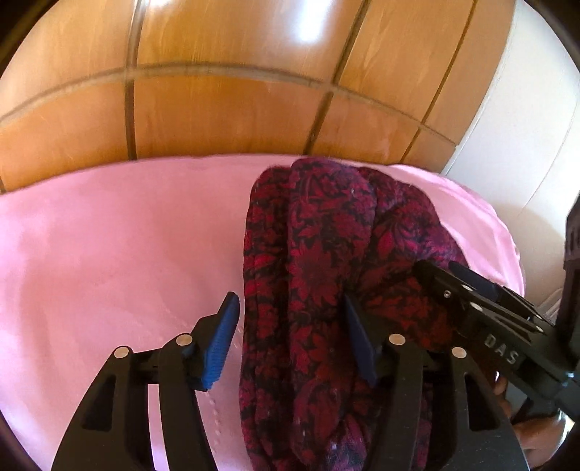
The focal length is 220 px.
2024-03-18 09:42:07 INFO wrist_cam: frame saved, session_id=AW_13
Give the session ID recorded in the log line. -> AW_13
I want the one farther from the camera, the pink bedsheet at <108, 253> or pixel <309, 85>. -> Pixel <309, 85>.
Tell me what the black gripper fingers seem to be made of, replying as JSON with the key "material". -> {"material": "plastic"}
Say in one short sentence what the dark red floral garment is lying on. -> The dark red floral garment is lying on a pink bedsheet.
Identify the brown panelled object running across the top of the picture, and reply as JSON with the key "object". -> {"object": "headboard"}
Distance of the dark red floral garment at <319, 253> relative to the pink bedsheet at <108, 253>? -> 19.6 centimeters.
